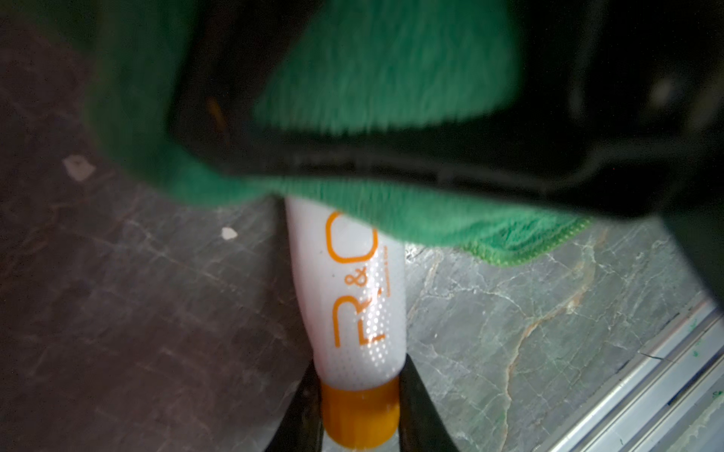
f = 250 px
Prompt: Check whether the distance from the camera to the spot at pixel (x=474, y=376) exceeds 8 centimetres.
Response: yes

